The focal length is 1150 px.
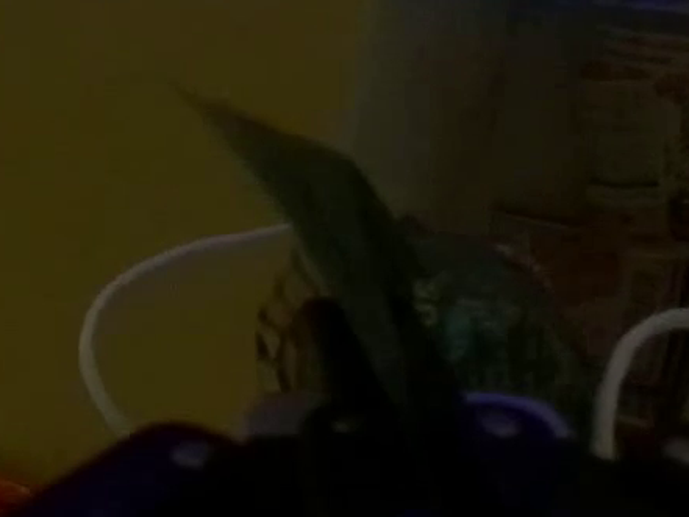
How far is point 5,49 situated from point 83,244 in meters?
0.118

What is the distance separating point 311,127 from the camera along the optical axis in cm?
58.7

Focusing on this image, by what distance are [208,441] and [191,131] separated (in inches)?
19.34

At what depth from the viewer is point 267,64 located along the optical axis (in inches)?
23.08

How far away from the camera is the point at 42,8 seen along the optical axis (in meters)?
0.611

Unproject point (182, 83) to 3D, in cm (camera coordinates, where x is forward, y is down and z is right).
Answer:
(59.9, -9.2, -8.6)

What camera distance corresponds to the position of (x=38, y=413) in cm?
66.1

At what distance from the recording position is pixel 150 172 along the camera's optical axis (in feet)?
2.011

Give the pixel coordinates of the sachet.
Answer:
(327, 194)

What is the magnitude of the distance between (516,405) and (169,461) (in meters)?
0.043

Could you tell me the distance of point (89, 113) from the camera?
61.5 centimetres

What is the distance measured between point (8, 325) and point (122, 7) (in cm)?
19.9

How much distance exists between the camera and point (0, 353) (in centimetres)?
65.9

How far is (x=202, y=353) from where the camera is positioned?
0.627m

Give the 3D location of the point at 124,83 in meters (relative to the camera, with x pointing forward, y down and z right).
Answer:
(0.607, -0.094, -0.119)
